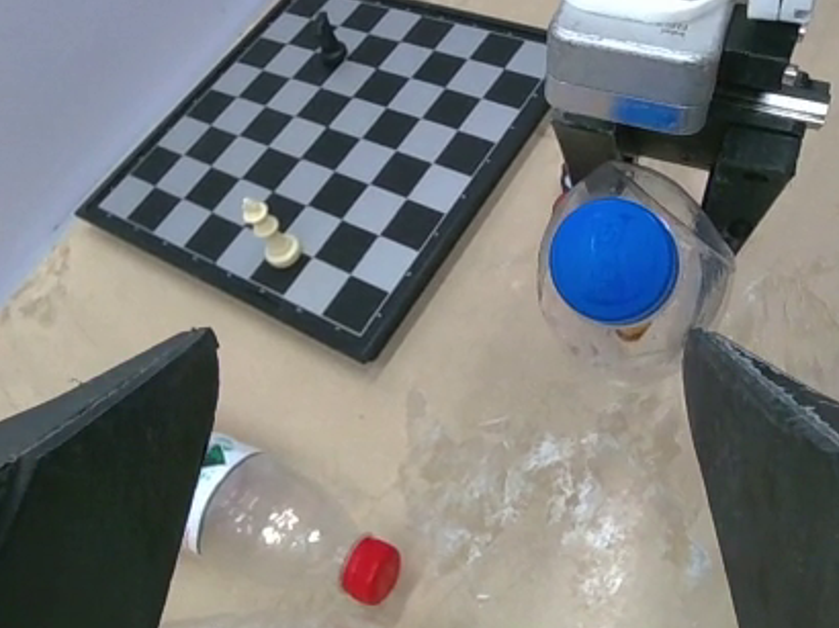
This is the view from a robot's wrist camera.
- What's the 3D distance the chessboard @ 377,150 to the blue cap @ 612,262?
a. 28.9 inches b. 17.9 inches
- b. 17.9 inches
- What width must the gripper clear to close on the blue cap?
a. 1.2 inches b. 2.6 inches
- a. 1.2 inches
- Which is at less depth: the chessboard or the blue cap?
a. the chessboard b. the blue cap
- b. the blue cap
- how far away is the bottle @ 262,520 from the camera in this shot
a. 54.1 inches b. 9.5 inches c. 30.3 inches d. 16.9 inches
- d. 16.9 inches
